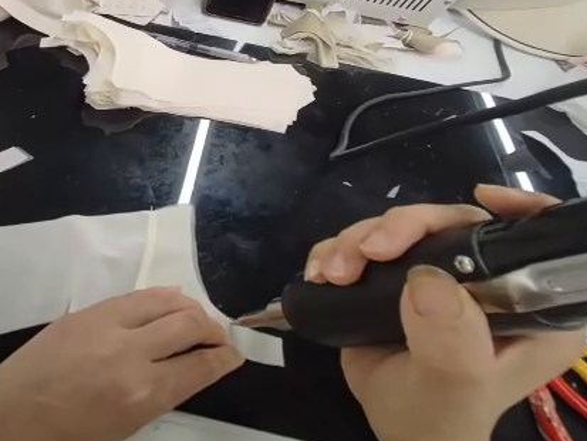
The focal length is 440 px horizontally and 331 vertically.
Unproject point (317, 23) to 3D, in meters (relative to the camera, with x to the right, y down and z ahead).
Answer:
(0.039, -0.291, 0.479)

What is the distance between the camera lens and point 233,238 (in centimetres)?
34.5

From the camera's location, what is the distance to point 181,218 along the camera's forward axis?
33.2 centimetres

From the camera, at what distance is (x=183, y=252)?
1.054 feet

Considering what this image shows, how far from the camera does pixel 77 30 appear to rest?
0.332m

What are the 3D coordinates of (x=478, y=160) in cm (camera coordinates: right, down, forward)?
(16.8, -8.2, 48.8)

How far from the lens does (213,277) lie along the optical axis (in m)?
0.327

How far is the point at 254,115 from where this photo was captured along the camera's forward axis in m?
0.399

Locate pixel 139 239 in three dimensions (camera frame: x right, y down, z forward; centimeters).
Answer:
(-10.3, 2.0, 30.9)

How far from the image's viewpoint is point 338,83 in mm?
467

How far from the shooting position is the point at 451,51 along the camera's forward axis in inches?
22.00

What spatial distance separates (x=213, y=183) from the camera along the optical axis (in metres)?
0.354
